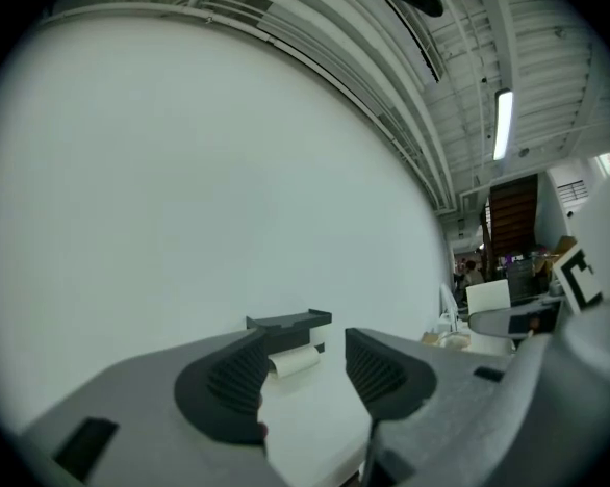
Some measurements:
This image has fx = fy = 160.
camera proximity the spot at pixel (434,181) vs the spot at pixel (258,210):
The spot at pixel (258,210)
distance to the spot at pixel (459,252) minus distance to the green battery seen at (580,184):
Not visible
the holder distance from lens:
28 cm
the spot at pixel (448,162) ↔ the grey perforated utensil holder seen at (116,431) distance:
Not in the image
